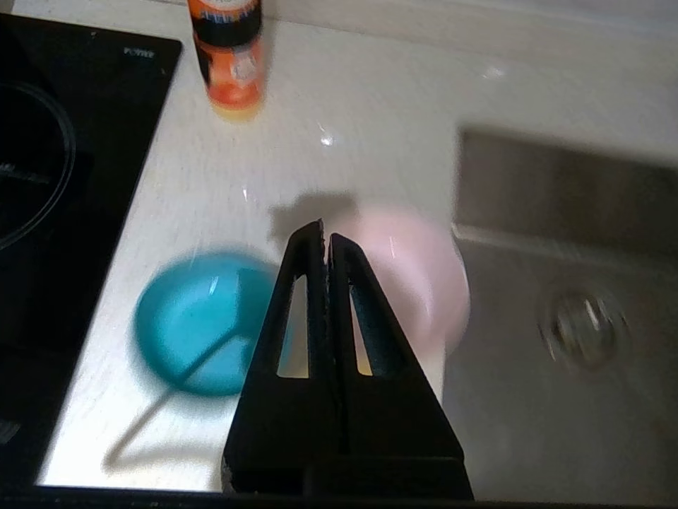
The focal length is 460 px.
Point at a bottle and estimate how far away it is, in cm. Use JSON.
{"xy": [233, 32], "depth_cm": 34.4}
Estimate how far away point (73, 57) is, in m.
0.440
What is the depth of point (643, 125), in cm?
44.1
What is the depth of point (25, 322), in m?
0.347
